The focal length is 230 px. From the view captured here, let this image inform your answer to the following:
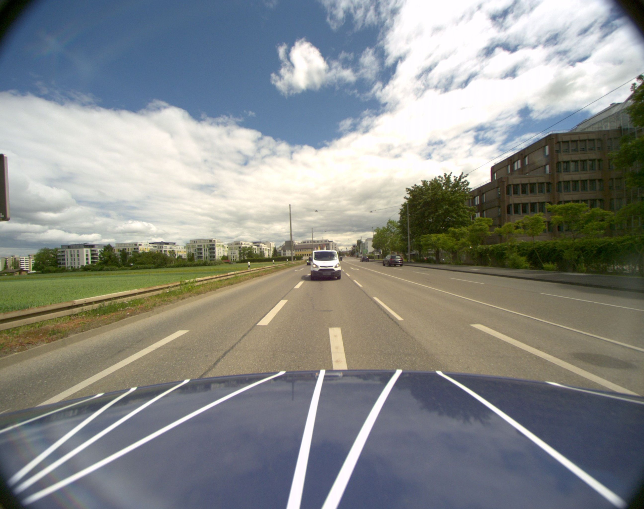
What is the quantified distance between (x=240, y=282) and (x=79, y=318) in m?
7.74

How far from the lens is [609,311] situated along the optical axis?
628 centimetres

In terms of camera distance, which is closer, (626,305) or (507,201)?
(626,305)

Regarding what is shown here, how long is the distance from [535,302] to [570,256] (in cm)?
1070

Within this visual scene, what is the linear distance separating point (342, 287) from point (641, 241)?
16487 mm

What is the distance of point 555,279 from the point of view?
11.9 m

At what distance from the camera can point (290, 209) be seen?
1487 inches

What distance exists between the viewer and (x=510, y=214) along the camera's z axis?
3510cm

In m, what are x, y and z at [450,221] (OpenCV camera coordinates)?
(19.51, -5.50, 34.60)

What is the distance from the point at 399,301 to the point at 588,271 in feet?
55.0

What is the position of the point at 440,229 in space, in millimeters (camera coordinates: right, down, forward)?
(19528, -4568, 37786)

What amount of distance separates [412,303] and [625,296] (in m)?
8.07

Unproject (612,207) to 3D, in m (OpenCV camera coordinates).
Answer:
(43.76, -7.45, 34.25)

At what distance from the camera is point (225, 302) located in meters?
8.44

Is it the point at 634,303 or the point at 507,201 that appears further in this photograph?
the point at 507,201

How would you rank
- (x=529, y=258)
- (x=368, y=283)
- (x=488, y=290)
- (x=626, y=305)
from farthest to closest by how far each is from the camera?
(x=529, y=258) > (x=368, y=283) > (x=488, y=290) > (x=626, y=305)

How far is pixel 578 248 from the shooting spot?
49.6 feet

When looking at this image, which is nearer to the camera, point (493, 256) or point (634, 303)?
point (634, 303)

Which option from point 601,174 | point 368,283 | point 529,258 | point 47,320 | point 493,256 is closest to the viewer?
point 47,320

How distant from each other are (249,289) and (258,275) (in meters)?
5.40

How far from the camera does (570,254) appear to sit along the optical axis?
14.1 meters

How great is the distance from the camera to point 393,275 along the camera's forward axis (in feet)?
58.9

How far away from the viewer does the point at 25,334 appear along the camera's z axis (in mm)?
4290
